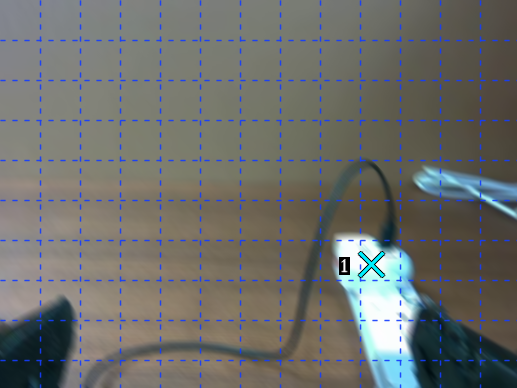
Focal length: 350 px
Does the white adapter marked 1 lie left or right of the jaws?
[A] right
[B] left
A
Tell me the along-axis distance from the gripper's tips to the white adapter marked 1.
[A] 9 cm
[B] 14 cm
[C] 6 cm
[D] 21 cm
D
